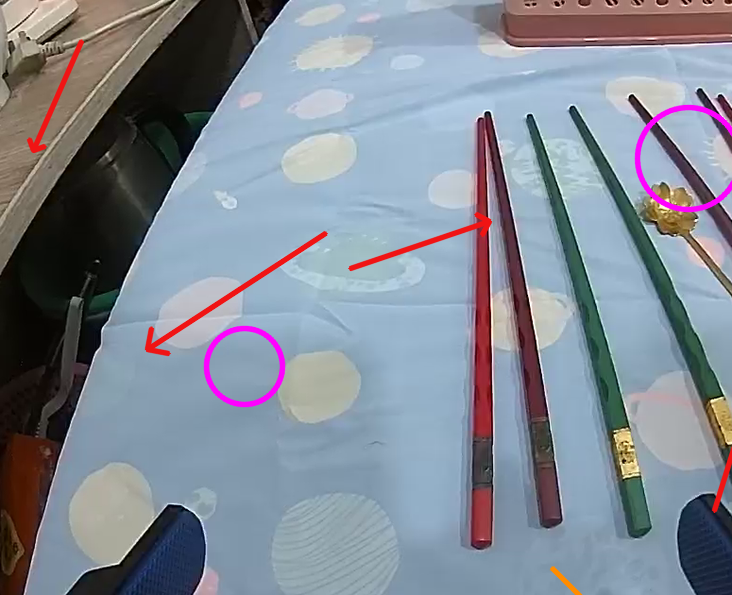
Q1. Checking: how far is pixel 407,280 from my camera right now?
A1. 10.4 inches

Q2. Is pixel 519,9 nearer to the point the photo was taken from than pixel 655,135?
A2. no

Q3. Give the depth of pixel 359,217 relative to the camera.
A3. 11.7 inches

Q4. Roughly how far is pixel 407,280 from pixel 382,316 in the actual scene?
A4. 0.9 inches

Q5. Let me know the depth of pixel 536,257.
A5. 10.0 inches

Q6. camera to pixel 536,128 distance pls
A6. 12.2 inches

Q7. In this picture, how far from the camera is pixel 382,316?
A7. 10.0 inches

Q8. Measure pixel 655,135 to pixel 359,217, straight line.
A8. 6.8 inches

